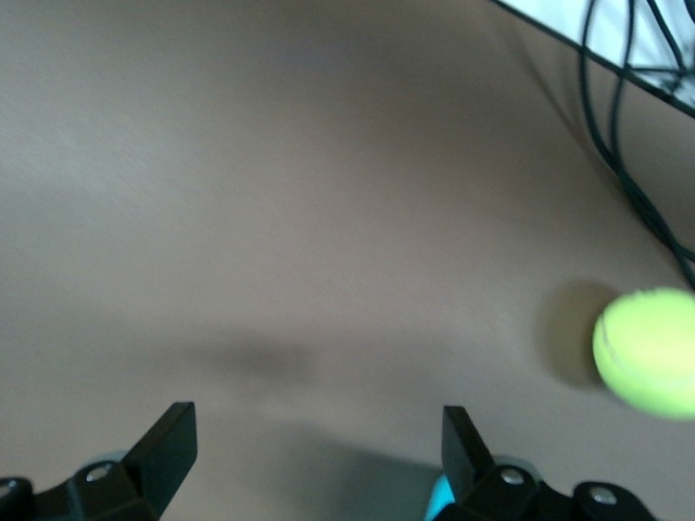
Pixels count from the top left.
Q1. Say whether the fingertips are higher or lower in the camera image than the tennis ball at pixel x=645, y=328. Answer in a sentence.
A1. The fingertips are lower in the camera image.

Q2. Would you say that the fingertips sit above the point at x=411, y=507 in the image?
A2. Yes.

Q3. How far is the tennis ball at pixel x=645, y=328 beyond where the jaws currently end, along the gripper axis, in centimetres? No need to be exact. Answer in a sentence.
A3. Along where the gripper points, the separation between its tips and the tennis ball at pixel x=645, y=328 is 7 cm.

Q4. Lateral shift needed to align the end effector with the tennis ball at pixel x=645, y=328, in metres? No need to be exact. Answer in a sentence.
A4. With respect to the gripper tips, the lateral displacement of the tennis ball at pixel x=645, y=328 is 0.17 m right.

